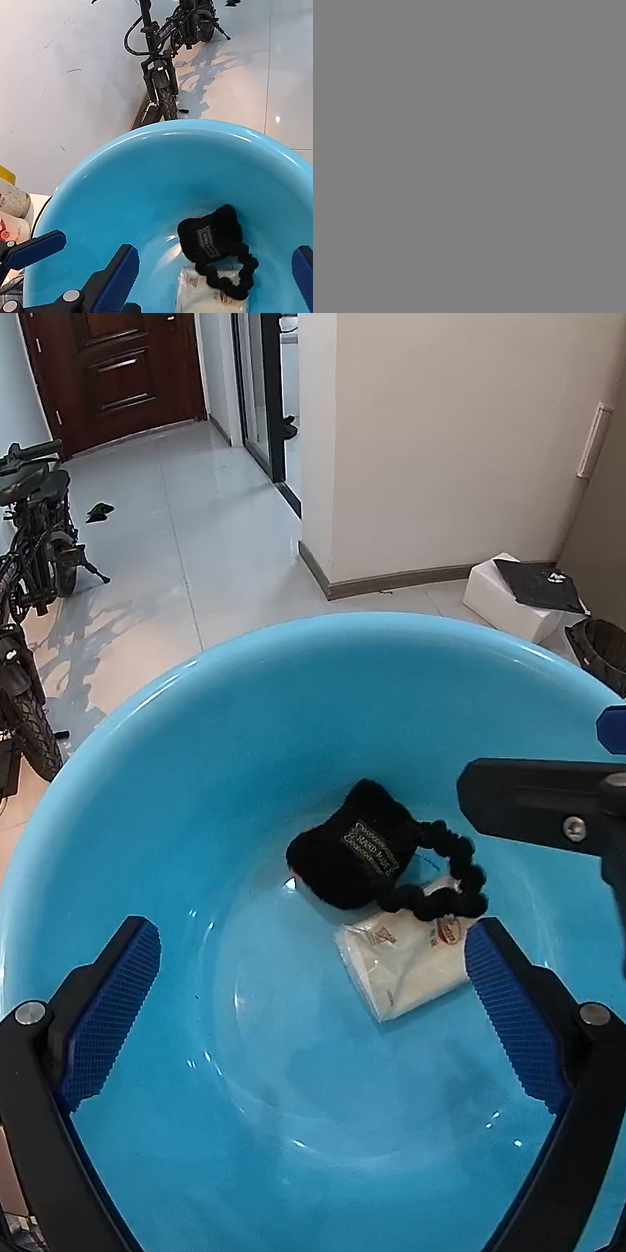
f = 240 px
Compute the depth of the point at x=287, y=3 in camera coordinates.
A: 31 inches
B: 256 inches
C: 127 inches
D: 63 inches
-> D
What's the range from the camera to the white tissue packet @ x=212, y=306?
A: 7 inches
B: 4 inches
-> A
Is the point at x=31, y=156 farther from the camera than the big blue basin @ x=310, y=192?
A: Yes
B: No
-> A
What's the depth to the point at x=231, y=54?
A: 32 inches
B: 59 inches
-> B
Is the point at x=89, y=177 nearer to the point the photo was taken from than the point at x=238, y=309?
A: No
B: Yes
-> A
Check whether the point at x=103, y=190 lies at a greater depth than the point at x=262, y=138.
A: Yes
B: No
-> A
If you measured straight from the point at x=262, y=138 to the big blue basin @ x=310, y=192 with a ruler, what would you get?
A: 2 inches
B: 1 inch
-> A
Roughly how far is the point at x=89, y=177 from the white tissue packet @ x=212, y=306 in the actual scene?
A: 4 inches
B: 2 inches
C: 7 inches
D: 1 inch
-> C
